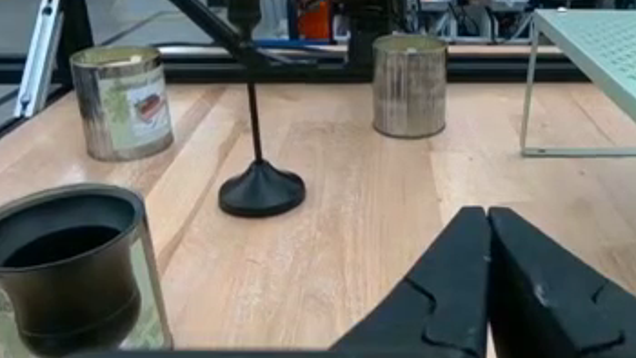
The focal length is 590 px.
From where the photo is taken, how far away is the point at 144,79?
0.561m

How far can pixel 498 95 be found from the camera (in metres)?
0.684

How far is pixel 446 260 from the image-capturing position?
0.081 metres

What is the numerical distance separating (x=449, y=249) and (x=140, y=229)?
0.080 metres

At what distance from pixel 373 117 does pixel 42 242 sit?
0.490 metres

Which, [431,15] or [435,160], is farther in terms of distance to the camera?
[431,15]

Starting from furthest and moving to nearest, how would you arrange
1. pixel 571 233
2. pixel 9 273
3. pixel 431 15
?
pixel 431 15
pixel 571 233
pixel 9 273

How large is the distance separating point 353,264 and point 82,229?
0.912ft

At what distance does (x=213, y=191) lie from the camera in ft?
1.690

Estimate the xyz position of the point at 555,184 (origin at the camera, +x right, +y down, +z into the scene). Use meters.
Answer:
(0.204, 0.006, 0.484)

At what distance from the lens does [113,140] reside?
57.5 centimetres

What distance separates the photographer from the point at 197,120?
2.168 feet

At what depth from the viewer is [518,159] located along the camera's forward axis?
53.1 cm

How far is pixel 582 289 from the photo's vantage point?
0.227ft

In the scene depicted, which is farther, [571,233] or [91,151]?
[91,151]

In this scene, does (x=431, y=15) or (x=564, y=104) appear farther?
(x=431, y=15)

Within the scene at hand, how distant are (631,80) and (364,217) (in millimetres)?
226

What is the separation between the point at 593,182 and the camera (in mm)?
482

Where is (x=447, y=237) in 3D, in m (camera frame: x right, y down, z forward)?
(0.020, 0.009, 0.091)

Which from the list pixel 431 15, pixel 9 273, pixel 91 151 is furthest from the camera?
pixel 431 15

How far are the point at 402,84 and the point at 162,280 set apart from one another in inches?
11.10

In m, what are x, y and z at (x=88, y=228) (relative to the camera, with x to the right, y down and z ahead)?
(-0.051, 0.011, 0.148)

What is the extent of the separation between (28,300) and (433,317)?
97 mm
